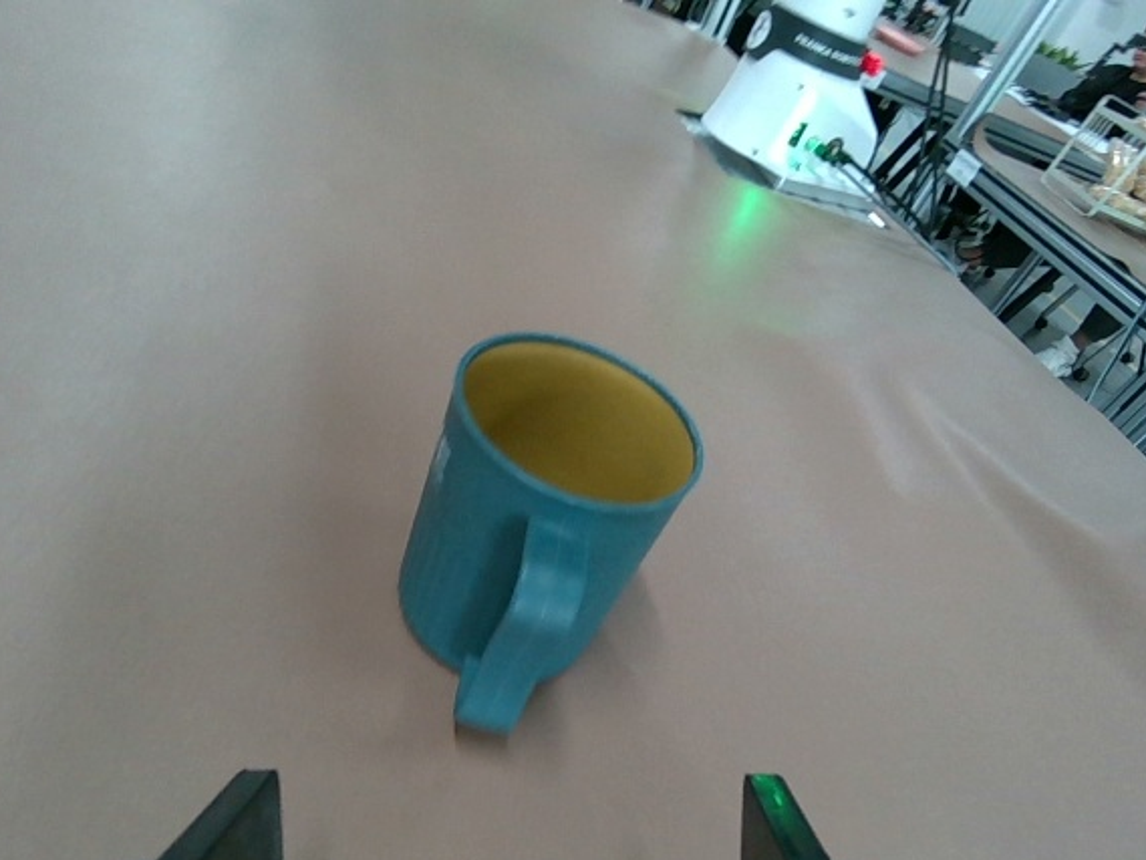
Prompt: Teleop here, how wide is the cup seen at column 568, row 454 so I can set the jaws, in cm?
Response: Roughly 7.0 cm.

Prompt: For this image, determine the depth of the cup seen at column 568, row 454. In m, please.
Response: 0.290 m.

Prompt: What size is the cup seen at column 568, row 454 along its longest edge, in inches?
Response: It's 4.7 in long.

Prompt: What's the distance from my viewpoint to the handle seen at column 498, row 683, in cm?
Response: The camera is 22.7 cm from the handle seen at column 498, row 683.

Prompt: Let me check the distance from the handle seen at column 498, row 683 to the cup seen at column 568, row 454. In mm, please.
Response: Approximately 96 mm.

